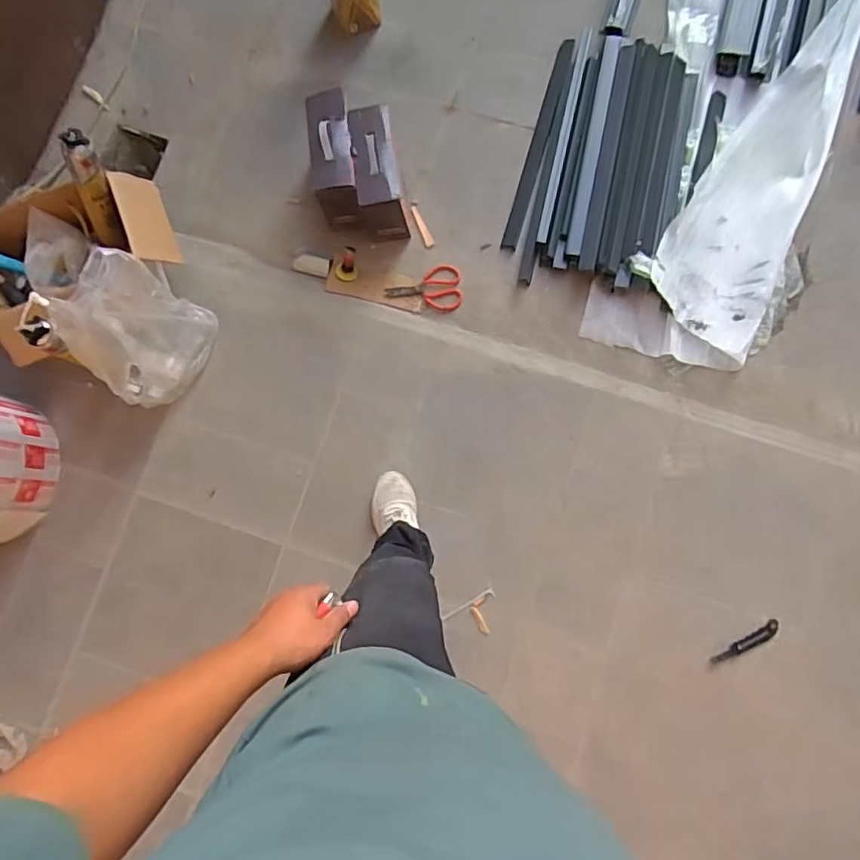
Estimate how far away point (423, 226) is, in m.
1.534
